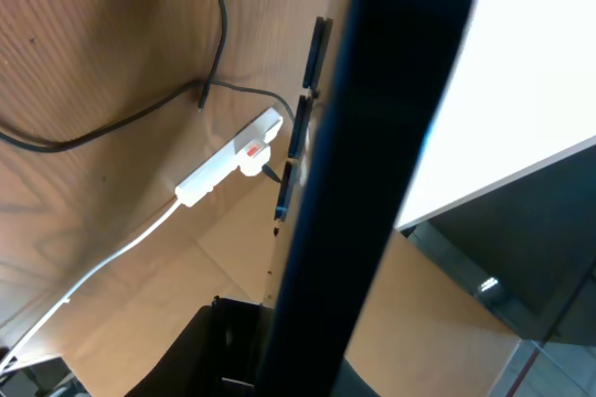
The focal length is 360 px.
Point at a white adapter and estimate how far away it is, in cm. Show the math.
Pixel: (245, 153)
Opposite edges: (187, 205), (282, 123)
Apparent size = √((282 - 187)² + (205 - 123)²) = 125 px
Physical size ≈ 20.5 cm
Depth = focal length · physical size / apparent size = 360 · 20.5 / 125 = 59.0 cm
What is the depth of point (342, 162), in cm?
4.2
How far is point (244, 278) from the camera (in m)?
0.95
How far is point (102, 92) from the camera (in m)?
0.26
